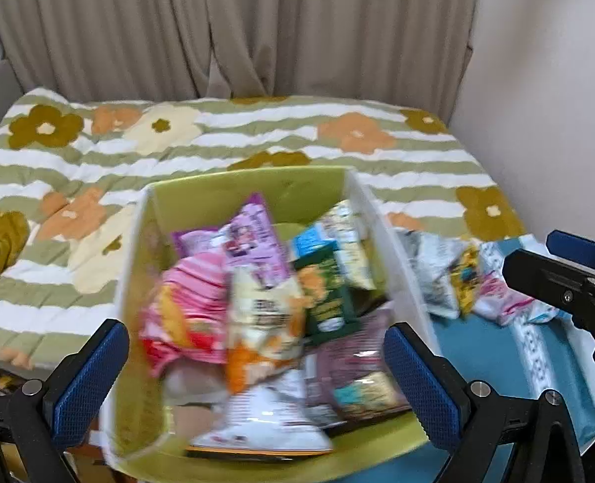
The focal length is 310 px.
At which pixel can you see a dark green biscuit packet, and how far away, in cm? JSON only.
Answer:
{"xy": [325, 295], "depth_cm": 29.4}

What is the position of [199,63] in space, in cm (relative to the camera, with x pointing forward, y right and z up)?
(105.5, -38.1, 73.5)

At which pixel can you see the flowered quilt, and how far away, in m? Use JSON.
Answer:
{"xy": [208, 141], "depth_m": 0.926}

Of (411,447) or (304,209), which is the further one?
(304,209)

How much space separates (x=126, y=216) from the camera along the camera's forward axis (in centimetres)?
67.3

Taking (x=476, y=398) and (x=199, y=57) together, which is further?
(x=199, y=57)

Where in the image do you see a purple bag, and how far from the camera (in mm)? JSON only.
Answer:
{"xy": [252, 240], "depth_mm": 331}

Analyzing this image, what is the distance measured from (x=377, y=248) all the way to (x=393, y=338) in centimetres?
21.9

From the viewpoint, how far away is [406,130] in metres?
1.10

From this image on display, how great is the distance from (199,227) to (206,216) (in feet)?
0.06

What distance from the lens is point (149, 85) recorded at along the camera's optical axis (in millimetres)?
1121

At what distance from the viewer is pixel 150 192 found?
0.32 m

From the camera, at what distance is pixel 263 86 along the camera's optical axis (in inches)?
46.07

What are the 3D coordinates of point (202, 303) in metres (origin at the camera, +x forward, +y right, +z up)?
(0.238, -0.076, -0.051)

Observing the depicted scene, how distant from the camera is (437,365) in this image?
8.6cm

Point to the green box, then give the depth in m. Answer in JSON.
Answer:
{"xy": [242, 191], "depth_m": 0.358}

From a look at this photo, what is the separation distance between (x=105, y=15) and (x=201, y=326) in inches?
52.66

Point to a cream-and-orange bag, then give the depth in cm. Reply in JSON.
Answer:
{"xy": [262, 325], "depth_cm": 22.7}

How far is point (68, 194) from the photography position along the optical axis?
2.253ft

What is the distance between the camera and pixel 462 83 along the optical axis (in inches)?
46.02

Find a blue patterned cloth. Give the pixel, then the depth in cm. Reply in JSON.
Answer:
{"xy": [486, 370], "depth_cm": 33.4}

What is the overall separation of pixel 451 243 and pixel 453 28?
1.26m

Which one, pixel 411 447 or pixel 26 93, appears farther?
pixel 26 93
